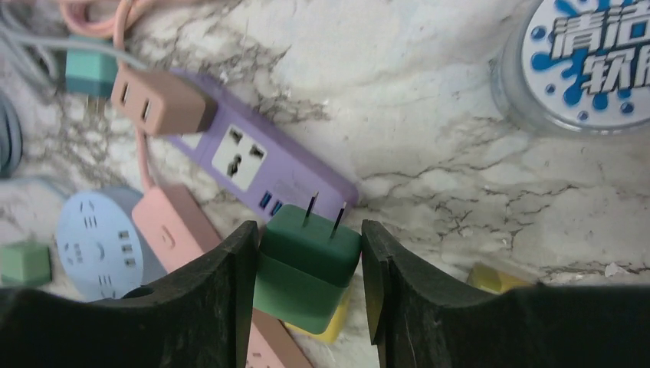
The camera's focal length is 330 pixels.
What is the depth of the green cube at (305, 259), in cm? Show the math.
Real span ≈ 4.8 cm
Opposite edges: (281, 319), (323, 217)
Span in the image = √((323 − 281)² + (319 − 217)²) = 110 px
Depth = focal length × real span ÷ span in the image = 330 × 4.8 ÷ 110 = 14.4 cm
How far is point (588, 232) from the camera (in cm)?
18.6
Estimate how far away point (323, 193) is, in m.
0.205
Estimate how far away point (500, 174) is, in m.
0.198
